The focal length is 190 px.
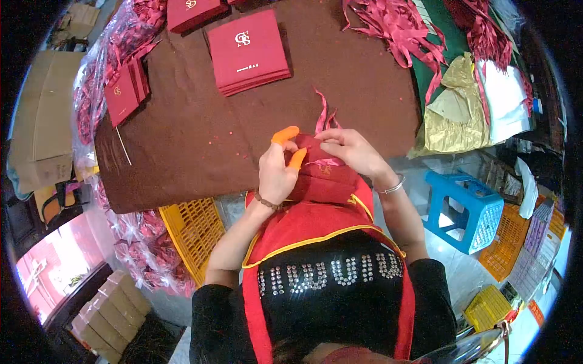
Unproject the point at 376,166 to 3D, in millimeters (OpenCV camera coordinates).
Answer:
(131, -29, 266)

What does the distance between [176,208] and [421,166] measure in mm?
1227

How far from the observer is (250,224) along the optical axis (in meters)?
0.298

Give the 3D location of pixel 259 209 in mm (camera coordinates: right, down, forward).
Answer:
(-52, 40, 292)

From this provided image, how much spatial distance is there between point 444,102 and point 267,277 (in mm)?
489

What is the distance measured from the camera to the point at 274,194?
0.284 meters

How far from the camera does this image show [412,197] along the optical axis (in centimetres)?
90.3

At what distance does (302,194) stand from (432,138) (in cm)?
32.8

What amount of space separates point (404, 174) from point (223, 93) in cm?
92.7

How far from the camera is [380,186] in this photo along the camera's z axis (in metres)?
0.284

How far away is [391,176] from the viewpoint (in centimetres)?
27.0

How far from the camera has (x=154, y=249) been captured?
0.516 metres

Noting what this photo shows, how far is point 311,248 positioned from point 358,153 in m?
0.159

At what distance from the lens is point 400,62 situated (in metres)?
0.286

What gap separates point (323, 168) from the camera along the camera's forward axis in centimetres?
34.4

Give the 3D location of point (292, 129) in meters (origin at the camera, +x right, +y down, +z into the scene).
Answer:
(0.001, -0.085, 0.282)

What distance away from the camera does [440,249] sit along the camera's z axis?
100.3 centimetres
